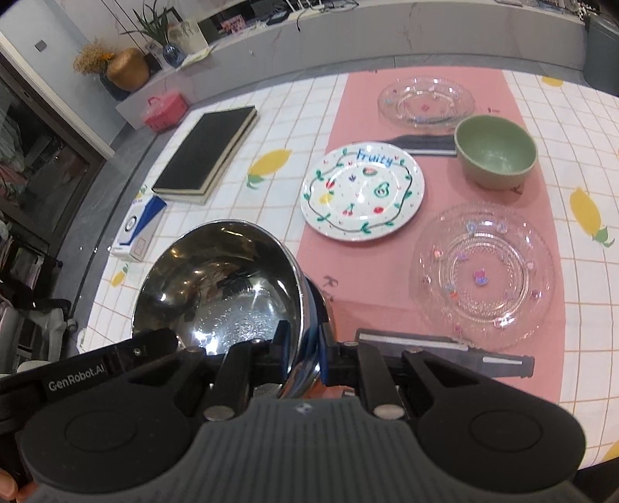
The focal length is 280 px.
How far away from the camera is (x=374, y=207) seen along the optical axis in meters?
0.307

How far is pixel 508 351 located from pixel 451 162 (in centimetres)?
22.2

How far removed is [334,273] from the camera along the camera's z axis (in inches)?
11.66

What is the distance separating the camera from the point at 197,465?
0.127 ft

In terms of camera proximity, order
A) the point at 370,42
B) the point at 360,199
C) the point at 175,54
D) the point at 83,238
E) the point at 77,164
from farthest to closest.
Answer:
the point at 77,164 > the point at 83,238 > the point at 175,54 > the point at 370,42 > the point at 360,199

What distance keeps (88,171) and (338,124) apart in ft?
7.887

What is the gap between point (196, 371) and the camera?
0.076 meters

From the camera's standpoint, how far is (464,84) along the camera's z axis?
0.349 m

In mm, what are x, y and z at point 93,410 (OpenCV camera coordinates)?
(-48, 34, 46)

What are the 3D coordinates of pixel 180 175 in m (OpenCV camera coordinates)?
(-0.212, -0.145, 0.448)

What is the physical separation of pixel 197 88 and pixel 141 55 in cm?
62.0

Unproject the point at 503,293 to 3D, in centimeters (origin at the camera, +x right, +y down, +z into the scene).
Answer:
(18.3, 3.0, 22.1)

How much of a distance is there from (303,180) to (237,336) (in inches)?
9.98

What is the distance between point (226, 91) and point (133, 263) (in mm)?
1516

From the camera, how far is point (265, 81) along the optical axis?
4.602ft

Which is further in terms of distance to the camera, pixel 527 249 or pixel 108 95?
pixel 108 95

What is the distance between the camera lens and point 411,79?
15.38 inches

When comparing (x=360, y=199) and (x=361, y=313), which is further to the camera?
(x=360, y=199)

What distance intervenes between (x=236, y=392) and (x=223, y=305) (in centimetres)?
12.1

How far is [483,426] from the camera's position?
4.6 cm

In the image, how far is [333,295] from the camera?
28.6cm

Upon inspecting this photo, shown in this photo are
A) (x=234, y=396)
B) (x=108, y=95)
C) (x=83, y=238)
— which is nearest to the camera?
(x=234, y=396)

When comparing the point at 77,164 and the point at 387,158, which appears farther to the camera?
the point at 77,164
